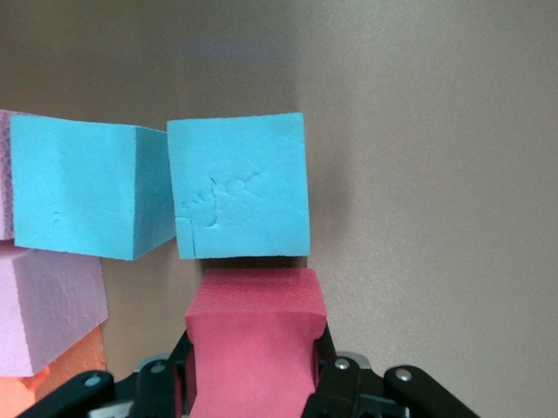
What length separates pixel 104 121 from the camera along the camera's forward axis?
0.206 meters

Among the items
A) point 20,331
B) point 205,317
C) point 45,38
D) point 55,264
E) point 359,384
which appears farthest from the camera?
point 45,38

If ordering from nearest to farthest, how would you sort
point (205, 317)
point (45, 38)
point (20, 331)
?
point (205, 317) → point (20, 331) → point (45, 38)

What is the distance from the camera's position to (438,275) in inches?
7.98

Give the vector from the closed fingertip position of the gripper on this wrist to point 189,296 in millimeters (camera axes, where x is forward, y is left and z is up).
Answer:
(54, 48, 4)

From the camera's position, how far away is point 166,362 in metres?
0.117

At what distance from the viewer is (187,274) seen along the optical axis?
215 mm

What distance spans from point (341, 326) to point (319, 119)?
12.8 centimetres

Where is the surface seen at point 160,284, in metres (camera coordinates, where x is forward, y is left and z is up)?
(0.218, 0.078, -0.048)

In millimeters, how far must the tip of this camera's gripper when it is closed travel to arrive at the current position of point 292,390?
34

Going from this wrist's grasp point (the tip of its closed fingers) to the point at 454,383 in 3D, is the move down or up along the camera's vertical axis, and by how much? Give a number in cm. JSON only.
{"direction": "down", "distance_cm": 5.0}

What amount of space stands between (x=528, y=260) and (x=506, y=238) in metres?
0.019

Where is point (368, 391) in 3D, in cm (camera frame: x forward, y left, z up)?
(10.7, -2.8, -5.8)

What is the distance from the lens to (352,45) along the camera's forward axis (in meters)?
0.188

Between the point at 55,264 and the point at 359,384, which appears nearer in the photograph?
the point at 359,384

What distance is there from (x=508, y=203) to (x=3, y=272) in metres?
0.263

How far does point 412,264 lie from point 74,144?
0.189m

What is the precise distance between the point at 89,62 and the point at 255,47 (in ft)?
0.331

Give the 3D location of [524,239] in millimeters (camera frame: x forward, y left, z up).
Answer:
(196, -142, -17)

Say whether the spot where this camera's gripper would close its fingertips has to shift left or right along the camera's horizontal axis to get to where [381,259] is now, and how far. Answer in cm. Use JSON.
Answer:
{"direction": "right", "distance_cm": 7.2}

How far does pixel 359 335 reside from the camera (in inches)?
8.35

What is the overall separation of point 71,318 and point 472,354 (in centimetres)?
24.0

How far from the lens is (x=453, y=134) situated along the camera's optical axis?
191mm

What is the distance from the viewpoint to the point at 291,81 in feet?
0.636

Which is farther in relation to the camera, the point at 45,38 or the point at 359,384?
the point at 45,38

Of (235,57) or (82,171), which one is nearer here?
(82,171)

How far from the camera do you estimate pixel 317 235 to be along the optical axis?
0.205m
